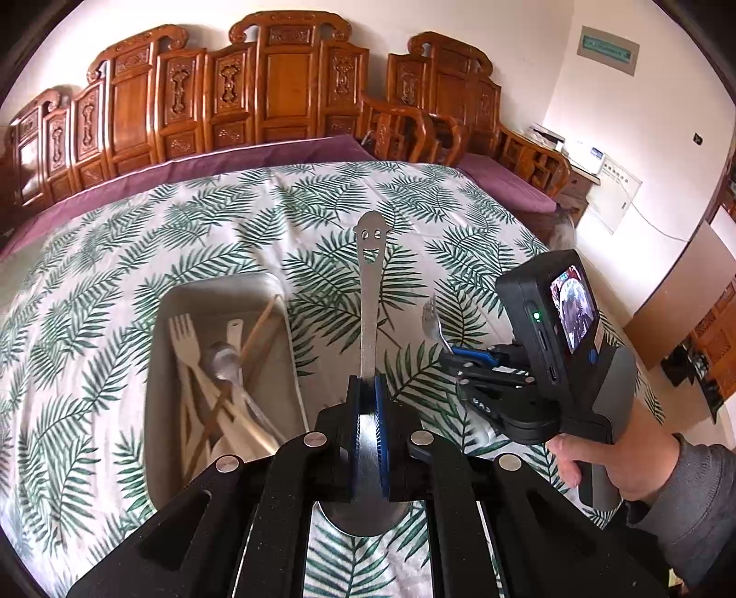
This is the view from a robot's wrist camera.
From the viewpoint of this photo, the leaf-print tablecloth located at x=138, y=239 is 33.7 cm away.
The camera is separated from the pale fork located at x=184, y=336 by 22.1 cm.
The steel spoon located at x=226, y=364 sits 21.2 cm from the camera.
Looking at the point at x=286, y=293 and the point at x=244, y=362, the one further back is the point at x=286, y=293.
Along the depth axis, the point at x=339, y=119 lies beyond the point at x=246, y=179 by 53.9 cm.
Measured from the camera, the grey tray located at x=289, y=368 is 25.1 cm away.
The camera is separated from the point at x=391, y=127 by 82.5 cm.
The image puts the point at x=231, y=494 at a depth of 5.5 cm.
